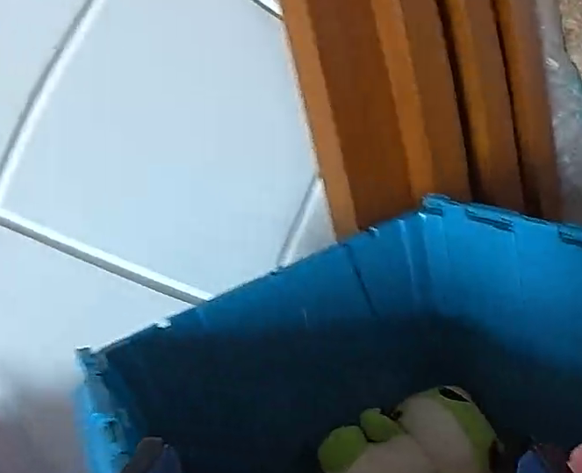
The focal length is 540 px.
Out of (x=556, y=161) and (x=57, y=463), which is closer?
(x=57, y=463)

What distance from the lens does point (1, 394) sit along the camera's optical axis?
1.868 ft

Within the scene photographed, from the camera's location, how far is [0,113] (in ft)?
1.76

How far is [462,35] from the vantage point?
67.9 centimetres

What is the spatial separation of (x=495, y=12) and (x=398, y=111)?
23.8 centimetres

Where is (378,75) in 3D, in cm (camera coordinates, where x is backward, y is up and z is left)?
(-66.6, 20.8, -10.9)

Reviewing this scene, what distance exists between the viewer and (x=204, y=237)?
2.236ft

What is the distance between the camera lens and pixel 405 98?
67.2 cm

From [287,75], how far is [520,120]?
367 mm

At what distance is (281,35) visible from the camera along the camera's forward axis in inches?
27.09

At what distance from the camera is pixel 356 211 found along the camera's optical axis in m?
0.69

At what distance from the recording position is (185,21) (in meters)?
0.62

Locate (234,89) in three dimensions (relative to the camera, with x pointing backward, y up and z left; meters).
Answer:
(-0.671, 0.188, 0.074)

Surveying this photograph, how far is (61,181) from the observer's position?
584 mm

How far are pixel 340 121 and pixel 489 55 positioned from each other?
253 mm

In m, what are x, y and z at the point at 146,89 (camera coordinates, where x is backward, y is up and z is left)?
(-0.617, 0.178, 0.175)

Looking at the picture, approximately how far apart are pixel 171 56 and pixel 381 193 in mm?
323

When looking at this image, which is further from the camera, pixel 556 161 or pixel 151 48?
pixel 556 161

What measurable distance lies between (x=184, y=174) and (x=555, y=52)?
64.4 cm

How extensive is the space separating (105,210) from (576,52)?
816mm
